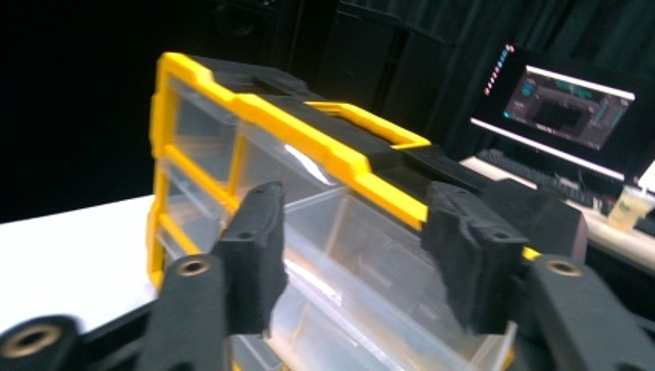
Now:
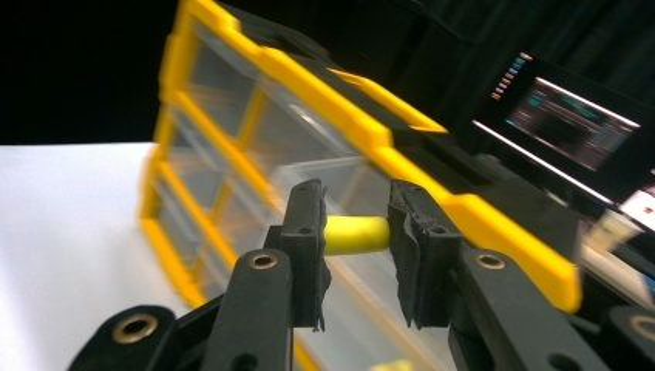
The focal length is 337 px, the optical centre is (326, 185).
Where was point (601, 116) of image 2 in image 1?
[596, 95]
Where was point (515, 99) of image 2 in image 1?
[509, 91]
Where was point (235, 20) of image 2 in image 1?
[208, 71]
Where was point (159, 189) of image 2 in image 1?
[162, 241]
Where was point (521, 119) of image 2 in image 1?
[517, 110]
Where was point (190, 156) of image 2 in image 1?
[186, 206]
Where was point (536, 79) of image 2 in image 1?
[526, 68]
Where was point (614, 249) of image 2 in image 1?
[636, 225]
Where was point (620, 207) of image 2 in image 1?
[637, 181]
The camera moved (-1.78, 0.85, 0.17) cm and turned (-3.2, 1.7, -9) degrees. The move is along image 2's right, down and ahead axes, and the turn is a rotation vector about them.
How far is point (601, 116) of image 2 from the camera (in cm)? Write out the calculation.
In image 1: (596, 95)
Lens distortion: small
With the camera's turn undone = (596, 95) rotated by (3.2, -1.7, 9) degrees = (595, 119)
Parallax in x = 595 − 601 = -6 px, too small to triangulate
Depth by eye ≈ 126.7 cm
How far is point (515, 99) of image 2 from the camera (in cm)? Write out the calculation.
In image 1: (509, 91)
Lens distortion: small
With the camera's turn undone = (509, 91) rotated by (3.2, -1.7, 9) degrees = (513, 101)
Parallax in x = 513 − 515 = -2 px, too small to triangulate
Depth by eye ≈ 143.1 cm
